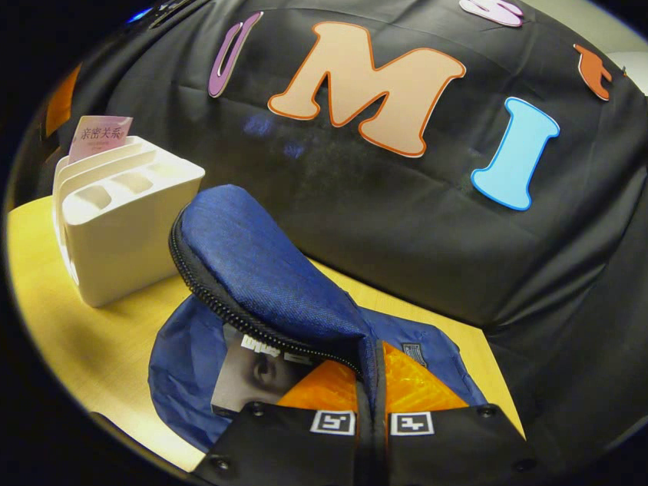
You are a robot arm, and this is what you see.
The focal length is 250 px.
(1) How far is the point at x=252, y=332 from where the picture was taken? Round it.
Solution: The point at x=252, y=332 sits 0.10 metres from the camera.
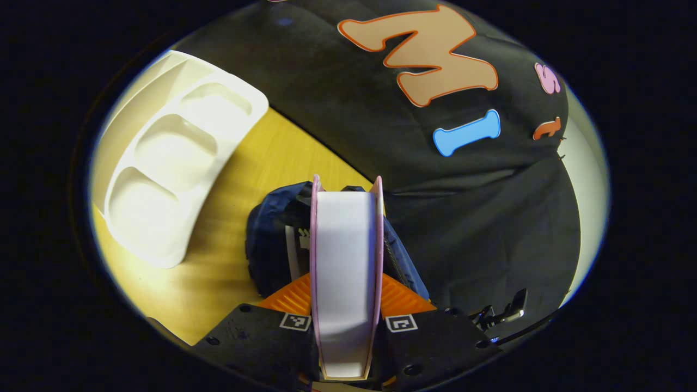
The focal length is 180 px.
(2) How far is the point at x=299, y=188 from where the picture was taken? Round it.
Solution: The point at x=299, y=188 sits 0.33 metres from the camera.
